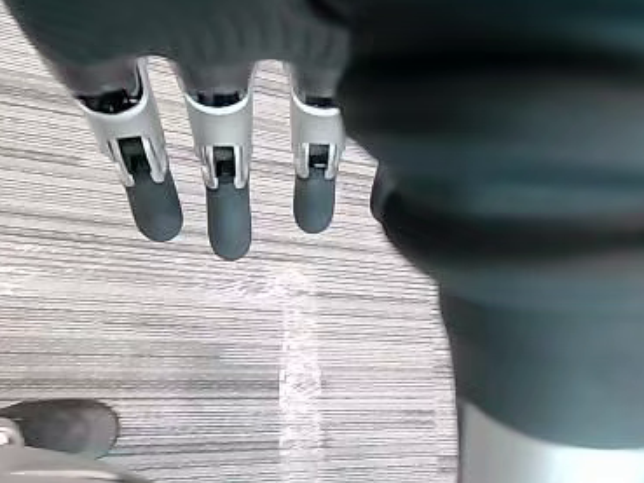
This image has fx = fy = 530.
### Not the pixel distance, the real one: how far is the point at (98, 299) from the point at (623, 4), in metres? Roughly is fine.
0.54 m.

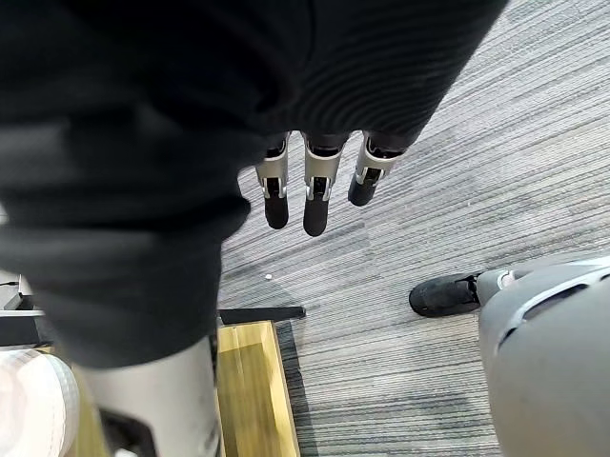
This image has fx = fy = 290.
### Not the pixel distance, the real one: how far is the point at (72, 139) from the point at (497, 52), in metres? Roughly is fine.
0.71 m.

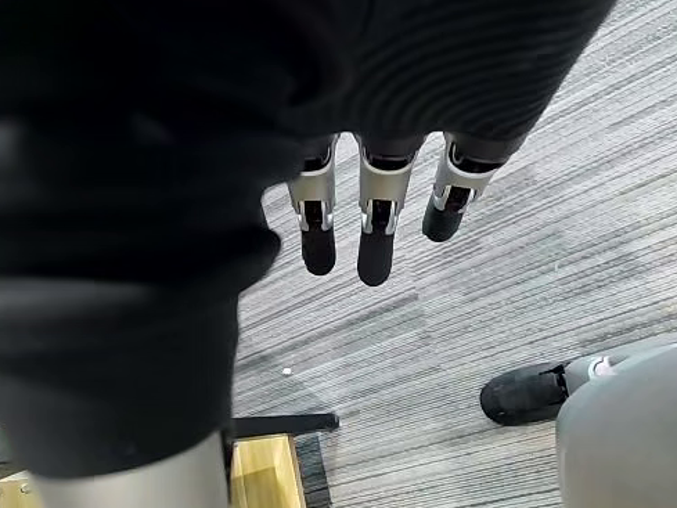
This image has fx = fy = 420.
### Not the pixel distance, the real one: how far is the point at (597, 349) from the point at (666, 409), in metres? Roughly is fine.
0.44 m.

